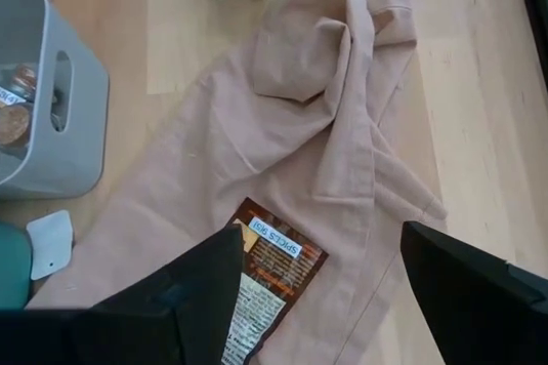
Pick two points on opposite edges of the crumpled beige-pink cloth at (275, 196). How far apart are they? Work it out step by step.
Real size ≈ 22.5 cm
Opposite edges: (170, 118), (396, 285)
Apparent size = √((396 − 170)² + (285 − 118)²) = 281 px
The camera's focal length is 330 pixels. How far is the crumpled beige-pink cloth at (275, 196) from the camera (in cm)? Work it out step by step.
Distance from the camera = focal length × real size / apparent size = 330 × 22.5 / 281 = 26.4 cm
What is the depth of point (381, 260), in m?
0.25
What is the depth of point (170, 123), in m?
0.28
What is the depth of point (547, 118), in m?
0.27
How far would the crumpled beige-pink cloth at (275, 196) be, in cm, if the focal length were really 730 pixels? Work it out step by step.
Distance from the camera = focal length × real size / apparent size = 730 × 22.5 / 281 = 58.5 cm
